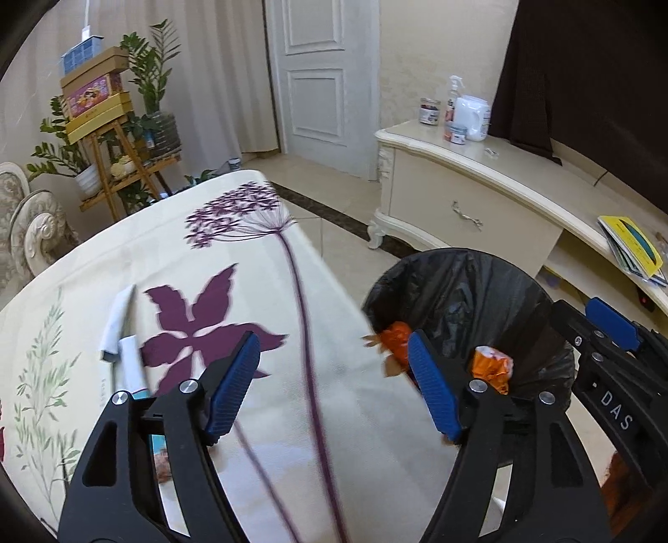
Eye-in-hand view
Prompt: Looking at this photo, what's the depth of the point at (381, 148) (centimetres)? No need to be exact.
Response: 80

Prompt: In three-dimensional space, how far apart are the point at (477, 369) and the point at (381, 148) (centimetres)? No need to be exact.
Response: 76

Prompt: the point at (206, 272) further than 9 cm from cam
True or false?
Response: True

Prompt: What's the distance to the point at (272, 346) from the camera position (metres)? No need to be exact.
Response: 0.15

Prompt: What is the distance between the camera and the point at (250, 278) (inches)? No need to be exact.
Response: 8

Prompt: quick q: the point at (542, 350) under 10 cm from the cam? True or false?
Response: False

